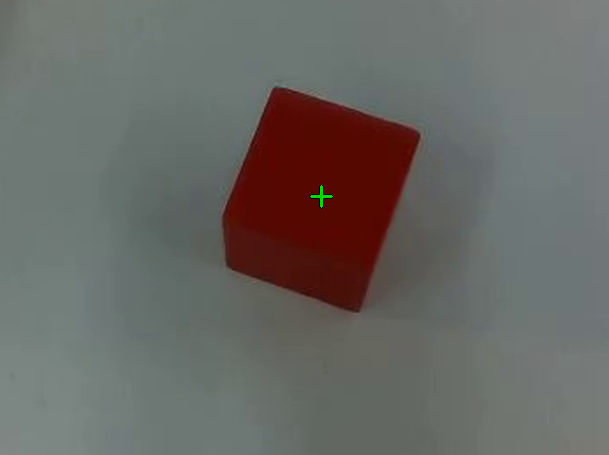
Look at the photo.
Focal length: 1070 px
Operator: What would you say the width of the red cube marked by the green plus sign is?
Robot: About 49 millimeters
